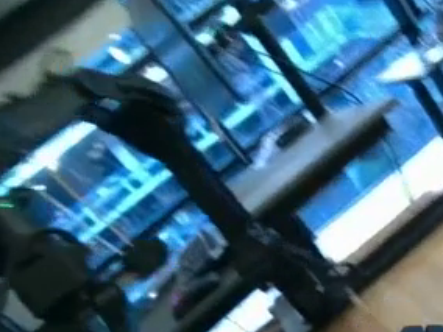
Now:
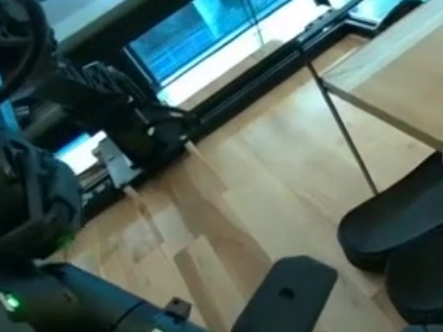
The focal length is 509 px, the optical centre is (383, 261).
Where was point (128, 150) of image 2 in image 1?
[301, 307]
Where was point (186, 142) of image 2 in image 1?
[351, 295]
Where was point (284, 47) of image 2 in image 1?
[440, 198]
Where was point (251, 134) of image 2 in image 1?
[413, 283]
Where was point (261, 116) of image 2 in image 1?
[420, 265]
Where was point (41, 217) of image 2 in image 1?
moved
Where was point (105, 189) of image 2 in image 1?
out of view
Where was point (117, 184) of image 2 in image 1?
out of view
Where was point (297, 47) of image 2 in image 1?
out of view
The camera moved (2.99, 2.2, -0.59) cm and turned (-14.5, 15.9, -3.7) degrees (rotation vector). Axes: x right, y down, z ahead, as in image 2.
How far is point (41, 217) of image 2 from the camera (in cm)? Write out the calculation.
Same point in image 1: it moved, so can't triangulate
Depth ≈ 18.4 cm
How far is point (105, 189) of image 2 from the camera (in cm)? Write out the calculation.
Same point in image 1: out of view, so can't triangulate
Depth ≈ 73.2 cm
